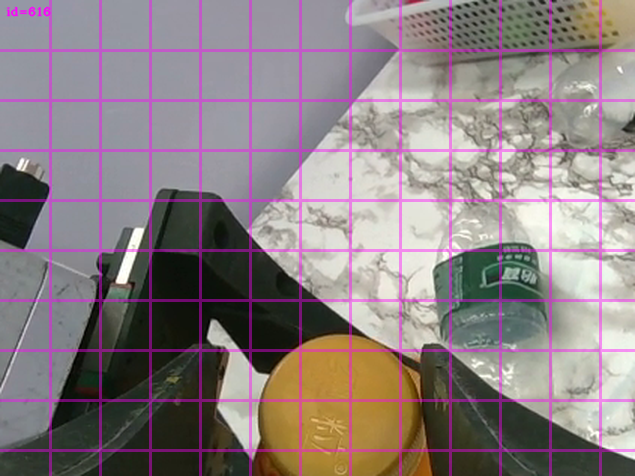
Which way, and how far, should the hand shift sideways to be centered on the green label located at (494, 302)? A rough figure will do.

Right: 11 cm.

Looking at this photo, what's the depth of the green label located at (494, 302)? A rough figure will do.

About 39 cm.

